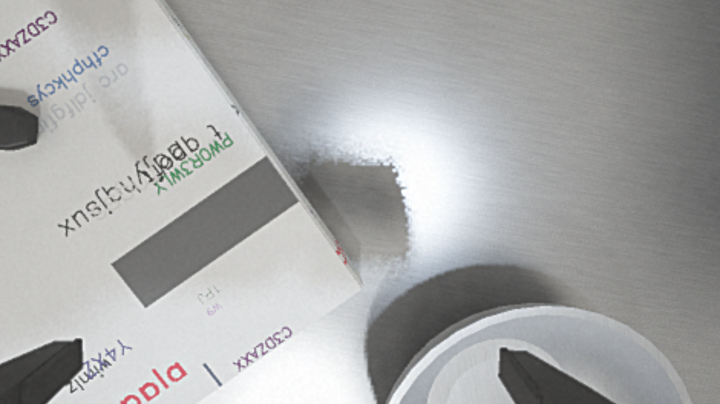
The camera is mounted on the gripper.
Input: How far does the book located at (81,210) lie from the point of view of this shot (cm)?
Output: The camera is 17.4 centimetres from the book located at (81,210).
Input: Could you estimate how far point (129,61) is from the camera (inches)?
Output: The depth is 6.6 inches.
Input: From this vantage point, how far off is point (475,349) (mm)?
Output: Roughly 213 millimetres.
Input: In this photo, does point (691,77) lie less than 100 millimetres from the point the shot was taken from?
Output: no
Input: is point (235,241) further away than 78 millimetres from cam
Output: yes
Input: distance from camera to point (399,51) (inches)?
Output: Point (399,51) sits about 7.6 inches away.
